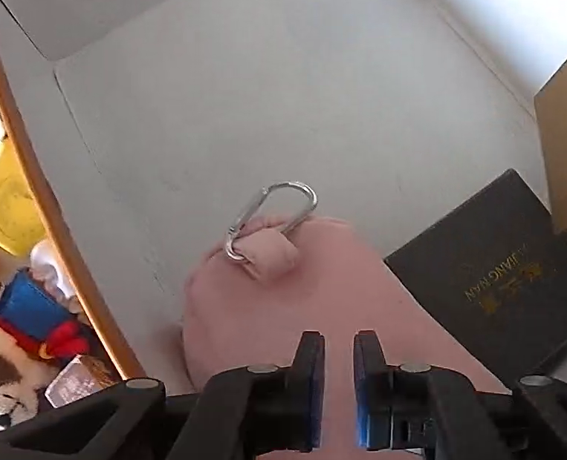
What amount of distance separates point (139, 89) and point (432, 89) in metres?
0.153

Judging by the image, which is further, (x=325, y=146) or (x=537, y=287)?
(x=325, y=146)

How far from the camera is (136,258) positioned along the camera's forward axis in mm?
240

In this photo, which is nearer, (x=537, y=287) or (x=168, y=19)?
(x=537, y=287)

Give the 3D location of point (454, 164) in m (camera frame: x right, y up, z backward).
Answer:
(0.081, 0.031, -0.255)

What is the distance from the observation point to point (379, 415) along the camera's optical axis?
100 millimetres

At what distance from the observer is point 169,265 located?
0.837 ft

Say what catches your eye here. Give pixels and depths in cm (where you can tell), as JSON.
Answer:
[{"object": "dark flat case", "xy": [498, 274], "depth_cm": 21.3}, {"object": "pink pouch", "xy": [297, 311]}]

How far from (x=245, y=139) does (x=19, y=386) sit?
0.156m

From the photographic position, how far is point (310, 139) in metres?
0.267

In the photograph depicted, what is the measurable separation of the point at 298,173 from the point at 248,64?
0.068 meters

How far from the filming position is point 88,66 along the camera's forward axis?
0.292m

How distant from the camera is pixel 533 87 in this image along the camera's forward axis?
0.793ft

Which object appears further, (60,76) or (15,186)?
(60,76)

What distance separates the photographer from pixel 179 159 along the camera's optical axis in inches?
10.62

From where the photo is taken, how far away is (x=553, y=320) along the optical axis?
0.667ft

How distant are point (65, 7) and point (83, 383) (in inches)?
7.52

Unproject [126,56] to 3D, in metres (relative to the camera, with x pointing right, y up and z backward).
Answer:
(-0.089, 0.095, -0.291)
